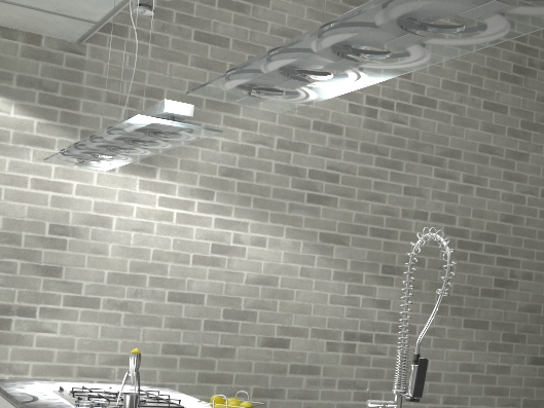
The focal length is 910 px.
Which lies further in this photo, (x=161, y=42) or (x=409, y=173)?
(x=409, y=173)

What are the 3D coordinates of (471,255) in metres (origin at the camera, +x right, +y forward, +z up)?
(1.58, 7.12, -0.40)

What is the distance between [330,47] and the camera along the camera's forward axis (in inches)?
76.7

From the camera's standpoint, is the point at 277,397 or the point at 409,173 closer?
the point at 277,397

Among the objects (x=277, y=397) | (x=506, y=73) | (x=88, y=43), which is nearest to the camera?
(x=88, y=43)

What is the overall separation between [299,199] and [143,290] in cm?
130

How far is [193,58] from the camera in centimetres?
623

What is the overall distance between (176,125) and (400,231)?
13.3ft

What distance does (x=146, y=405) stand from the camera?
3.95 m

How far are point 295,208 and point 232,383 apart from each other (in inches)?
51.5

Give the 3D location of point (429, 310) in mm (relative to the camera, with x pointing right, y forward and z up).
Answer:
(1212, 6929, -822)

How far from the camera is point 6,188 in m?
5.68

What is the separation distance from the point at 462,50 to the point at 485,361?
223 inches

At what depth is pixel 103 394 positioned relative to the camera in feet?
13.9

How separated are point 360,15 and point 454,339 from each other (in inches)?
221

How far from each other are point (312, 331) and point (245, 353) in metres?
0.54

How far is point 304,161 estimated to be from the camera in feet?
21.5

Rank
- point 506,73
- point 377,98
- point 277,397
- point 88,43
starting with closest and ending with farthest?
point 88,43 < point 277,397 < point 377,98 < point 506,73

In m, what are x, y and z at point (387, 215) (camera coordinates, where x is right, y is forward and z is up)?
(0.86, 6.81, -0.08)

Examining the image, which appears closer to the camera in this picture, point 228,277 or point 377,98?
point 228,277

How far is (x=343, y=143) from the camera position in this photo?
6688mm

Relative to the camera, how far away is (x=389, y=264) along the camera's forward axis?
680 cm

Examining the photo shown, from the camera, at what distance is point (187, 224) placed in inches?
242
